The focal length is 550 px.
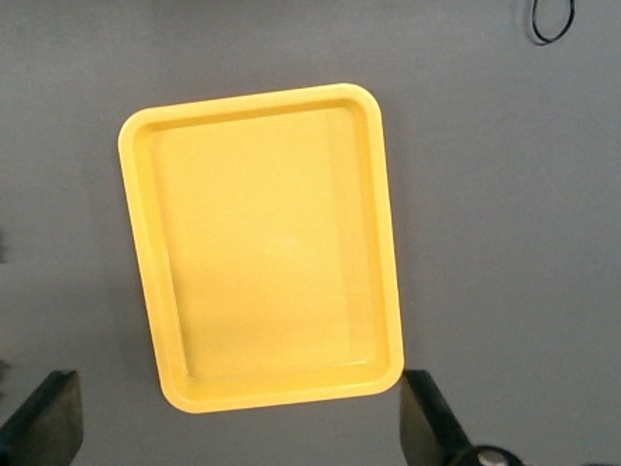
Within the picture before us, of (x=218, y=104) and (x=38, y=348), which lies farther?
(x=38, y=348)

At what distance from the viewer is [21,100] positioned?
0.544 metres

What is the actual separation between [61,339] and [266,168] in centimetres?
30.8

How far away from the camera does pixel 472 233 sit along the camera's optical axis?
60.1 centimetres

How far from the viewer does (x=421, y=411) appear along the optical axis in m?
0.132

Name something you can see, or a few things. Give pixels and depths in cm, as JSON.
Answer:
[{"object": "yellow tray", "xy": [141, 280], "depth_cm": 56.7}]

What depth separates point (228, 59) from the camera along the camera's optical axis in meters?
0.545

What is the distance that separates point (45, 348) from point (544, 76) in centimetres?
61.8

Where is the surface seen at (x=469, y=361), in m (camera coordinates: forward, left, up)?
(0.635, -0.177, -0.143)

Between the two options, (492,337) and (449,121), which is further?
(492,337)

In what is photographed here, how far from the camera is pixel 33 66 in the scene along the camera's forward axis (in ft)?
1.760

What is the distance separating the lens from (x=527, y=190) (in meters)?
0.593

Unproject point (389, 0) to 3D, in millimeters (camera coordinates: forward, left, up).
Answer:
(540, -79, 234)

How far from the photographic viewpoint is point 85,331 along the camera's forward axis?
0.607 meters

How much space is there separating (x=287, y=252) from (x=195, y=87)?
0.200 meters

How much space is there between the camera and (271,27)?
540 millimetres

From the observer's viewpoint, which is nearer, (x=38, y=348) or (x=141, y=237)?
(x=141, y=237)

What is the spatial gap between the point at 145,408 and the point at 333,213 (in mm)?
316
